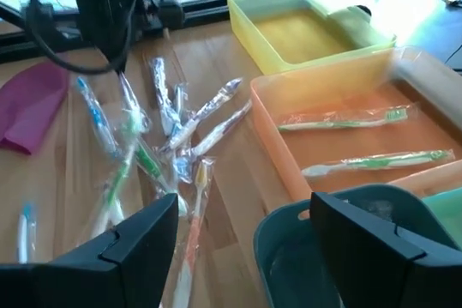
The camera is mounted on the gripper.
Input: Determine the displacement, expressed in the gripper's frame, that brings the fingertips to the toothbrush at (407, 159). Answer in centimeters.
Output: right 20.9 centimeters, down 6.6 centimeters, forward 21.0 centimeters
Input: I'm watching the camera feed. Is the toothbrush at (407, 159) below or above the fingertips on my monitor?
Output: above
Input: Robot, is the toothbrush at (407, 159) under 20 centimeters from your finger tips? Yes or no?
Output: no
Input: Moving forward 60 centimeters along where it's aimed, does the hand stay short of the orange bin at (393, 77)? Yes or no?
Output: no
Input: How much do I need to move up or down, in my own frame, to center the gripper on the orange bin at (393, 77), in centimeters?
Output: up 1.7 centimeters
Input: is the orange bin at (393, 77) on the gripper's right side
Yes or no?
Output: yes
